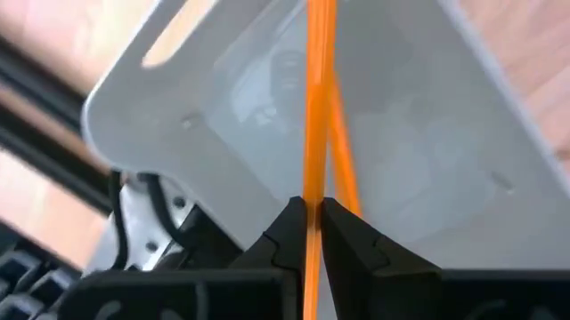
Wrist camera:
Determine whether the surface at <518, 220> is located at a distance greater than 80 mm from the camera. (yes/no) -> Yes.
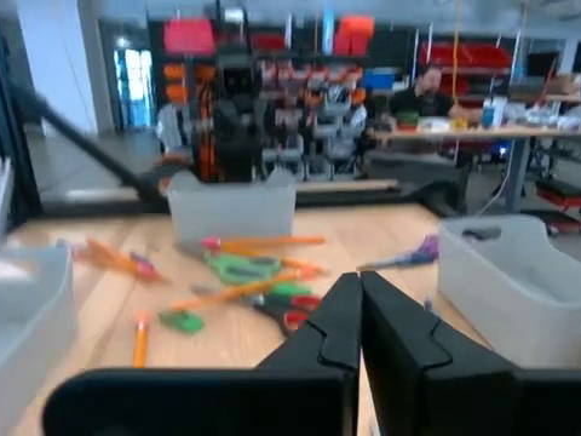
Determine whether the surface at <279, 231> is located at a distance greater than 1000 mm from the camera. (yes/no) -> No.
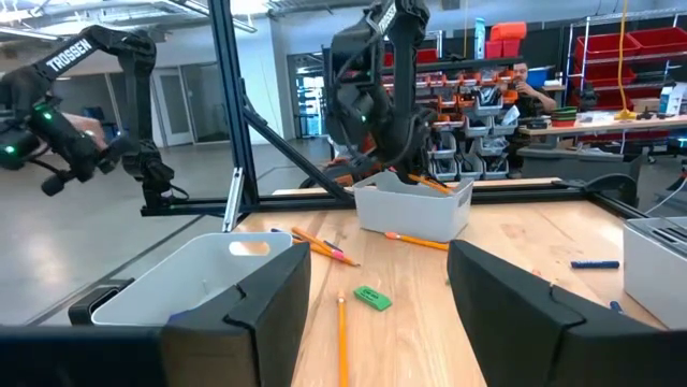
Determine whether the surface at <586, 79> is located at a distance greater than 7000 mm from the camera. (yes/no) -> No.
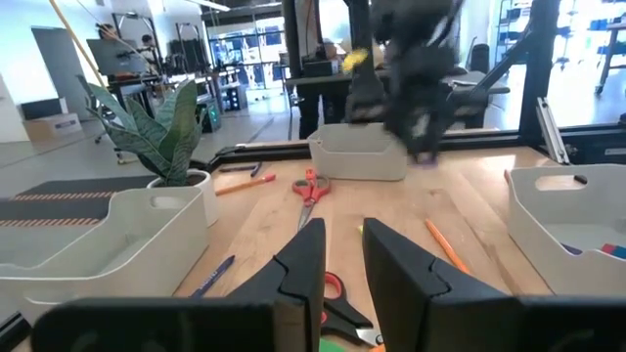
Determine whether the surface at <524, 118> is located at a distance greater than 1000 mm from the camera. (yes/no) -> No.
